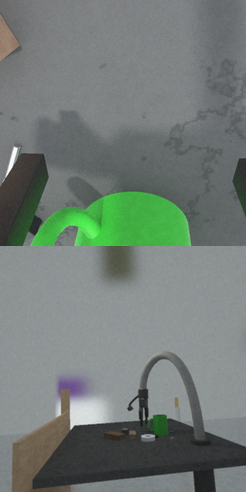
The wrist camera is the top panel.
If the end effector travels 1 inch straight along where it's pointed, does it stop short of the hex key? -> yes
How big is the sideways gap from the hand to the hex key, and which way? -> left by 3.0 inches
